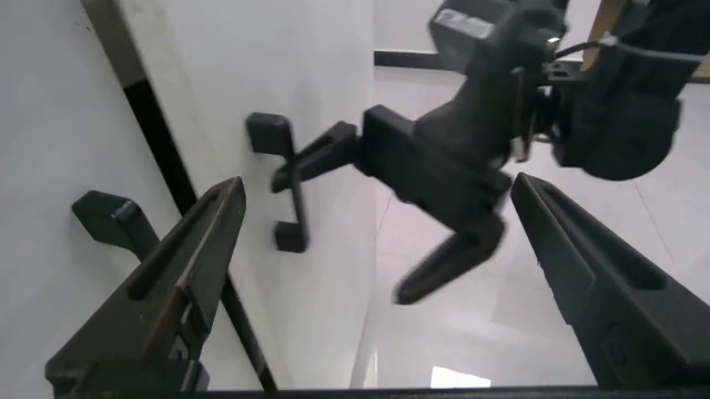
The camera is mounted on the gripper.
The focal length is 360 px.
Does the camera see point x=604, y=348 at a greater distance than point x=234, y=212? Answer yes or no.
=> no
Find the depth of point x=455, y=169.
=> 8 in from the camera.
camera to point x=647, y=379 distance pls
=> It's about 3 in away.
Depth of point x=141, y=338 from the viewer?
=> I'd estimate 3 in.
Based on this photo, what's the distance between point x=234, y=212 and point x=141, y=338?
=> Around 2 in, point to point.
